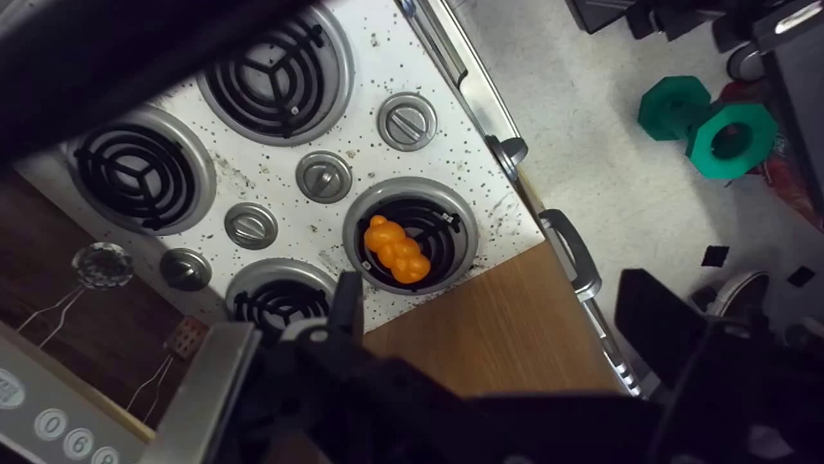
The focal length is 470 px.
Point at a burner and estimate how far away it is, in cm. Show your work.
Location: (275, 89)
Edge pixels: (226, 124), (349, 49)
Apparent size = √((349 − 226)² + (124 − 49)²) = 144 px
True size ≈ 13.0 cm
Depth = focal length × true size / apparent size = 470 × 13.0 / 144 = 42.4 cm
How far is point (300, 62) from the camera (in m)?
0.391
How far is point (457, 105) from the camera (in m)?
0.413
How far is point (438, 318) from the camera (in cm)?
48.6
